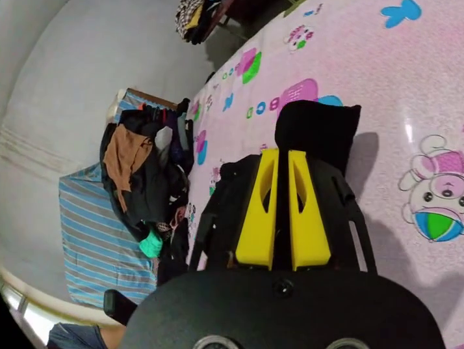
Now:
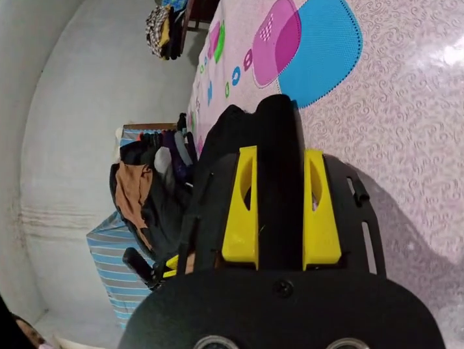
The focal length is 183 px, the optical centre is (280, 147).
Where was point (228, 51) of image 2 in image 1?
[258, 83]
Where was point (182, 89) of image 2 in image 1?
[190, 73]
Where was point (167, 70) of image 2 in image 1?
[181, 51]
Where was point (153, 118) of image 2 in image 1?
[154, 91]
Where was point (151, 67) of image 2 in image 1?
[168, 42]
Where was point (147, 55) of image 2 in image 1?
[170, 29]
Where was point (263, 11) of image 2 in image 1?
[296, 77]
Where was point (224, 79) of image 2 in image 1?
[249, 102]
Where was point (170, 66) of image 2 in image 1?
[186, 48]
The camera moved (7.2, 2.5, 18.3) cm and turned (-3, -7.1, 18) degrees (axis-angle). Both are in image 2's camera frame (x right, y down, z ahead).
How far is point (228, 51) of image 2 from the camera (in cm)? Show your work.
Same point in image 1: (258, 83)
Lens distortion: too large to triangulate
Depth ≈ 46.3 cm
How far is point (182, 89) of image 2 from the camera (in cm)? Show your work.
Same point in image 1: (190, 73)
Lens distortion: too large to triangulate
Depth ≈ 246.4 cm
